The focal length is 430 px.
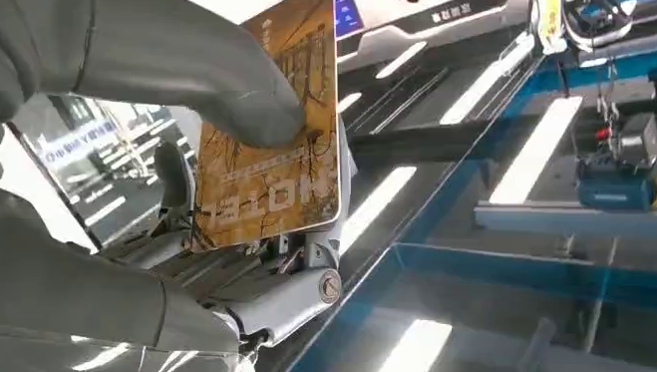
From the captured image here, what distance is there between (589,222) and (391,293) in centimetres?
104.9

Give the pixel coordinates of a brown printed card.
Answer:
(270,162)

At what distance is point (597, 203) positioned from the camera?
6.585ft

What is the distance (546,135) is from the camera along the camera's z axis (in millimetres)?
3018

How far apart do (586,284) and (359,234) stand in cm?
144.8

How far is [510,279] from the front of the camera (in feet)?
7.002

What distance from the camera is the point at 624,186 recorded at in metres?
1.874

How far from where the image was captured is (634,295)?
181.9cm

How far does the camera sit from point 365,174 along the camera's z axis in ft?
13.802

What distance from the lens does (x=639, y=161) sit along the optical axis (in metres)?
1.834

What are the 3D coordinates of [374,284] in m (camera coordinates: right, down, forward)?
(0.247, 0.542, 2.384)

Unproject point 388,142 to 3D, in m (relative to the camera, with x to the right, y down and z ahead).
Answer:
(0.588, -0.438, 4.364)

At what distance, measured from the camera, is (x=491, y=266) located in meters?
2.169
